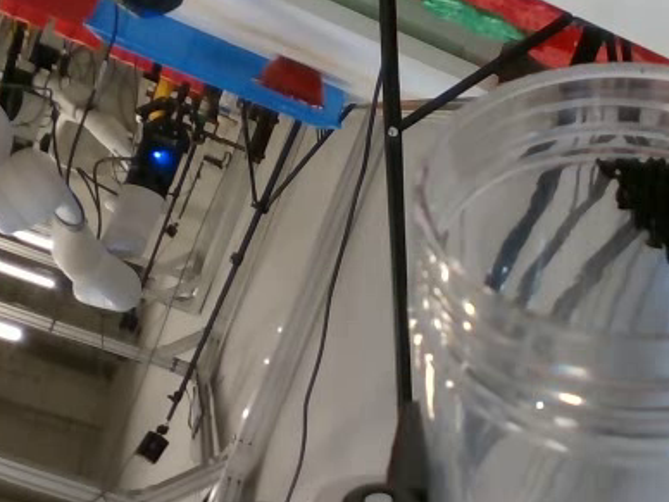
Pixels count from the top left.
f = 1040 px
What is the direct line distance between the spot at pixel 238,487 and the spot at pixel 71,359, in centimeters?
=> 265.8cm
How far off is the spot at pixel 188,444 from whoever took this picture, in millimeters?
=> 3862mm
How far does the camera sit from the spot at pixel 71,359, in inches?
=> 210.6in
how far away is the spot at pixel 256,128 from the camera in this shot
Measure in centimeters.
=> 354.6cm
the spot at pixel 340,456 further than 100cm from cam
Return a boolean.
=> true
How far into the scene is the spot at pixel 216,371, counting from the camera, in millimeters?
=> 3962mm
